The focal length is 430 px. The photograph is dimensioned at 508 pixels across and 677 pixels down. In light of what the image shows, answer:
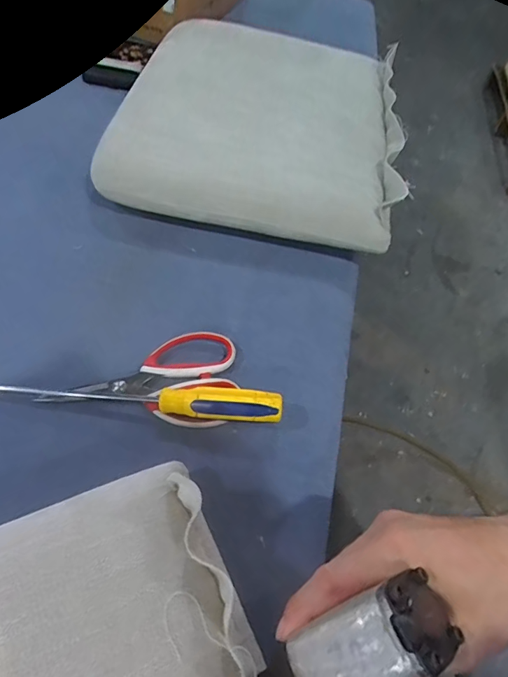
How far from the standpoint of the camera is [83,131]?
61.4cm

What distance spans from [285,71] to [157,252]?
35.7cm

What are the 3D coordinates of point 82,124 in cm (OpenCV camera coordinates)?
(-25.0, -31.3, 63.1)

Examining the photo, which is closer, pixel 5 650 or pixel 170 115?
pixel 5 650

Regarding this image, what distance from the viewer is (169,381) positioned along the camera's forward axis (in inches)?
16.72

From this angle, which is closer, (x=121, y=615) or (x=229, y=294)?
(x=121, y=615)

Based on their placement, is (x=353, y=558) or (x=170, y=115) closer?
(x=353, y=558)

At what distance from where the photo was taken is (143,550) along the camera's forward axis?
29.8 cm

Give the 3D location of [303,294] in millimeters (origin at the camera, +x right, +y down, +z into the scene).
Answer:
(58, -52, 508)

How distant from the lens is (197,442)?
40.3cm

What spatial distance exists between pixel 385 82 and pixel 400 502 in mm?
931

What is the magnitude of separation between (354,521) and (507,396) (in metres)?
0.677

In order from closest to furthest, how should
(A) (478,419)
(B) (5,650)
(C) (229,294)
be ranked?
(B) (5,650), (C) (229,294), (A) (478,419)

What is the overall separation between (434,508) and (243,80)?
1.055m

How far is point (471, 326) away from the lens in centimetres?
148.0

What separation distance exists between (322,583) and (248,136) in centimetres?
48.5

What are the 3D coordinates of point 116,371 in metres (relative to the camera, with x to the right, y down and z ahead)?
(-0.137, 0.033, 0.429)

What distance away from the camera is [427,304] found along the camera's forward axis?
59.04 inches

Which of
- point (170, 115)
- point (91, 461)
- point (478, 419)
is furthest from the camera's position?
point (478, 419)

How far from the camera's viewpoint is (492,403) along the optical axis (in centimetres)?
130.6

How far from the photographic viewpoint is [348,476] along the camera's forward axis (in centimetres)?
111.3

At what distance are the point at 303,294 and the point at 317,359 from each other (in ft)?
0.270

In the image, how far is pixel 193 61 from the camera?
0.599 metres
